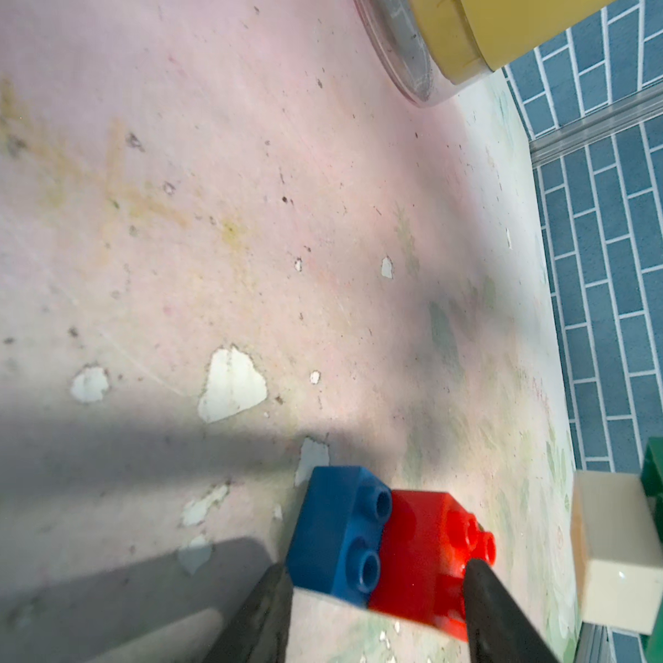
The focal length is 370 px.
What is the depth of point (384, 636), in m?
0.13
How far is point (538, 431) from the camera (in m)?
0.39
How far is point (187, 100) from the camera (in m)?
0.10
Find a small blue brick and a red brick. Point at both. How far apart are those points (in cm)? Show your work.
Small blue brick: at (339, 533), depth ≈ 9.5 cm
Red brick: at (422, 556), depth ≈ 9.7 cm
Difference across the image ≈ 2.2 cm
Depth difference = 9.7 - 9.5 = 0.2 cm
Straight-line distance = sqrt(difference across the image^2 + depth difference^2) = sqrt(2.2^2 + 0.2^2) = 2.2 cm
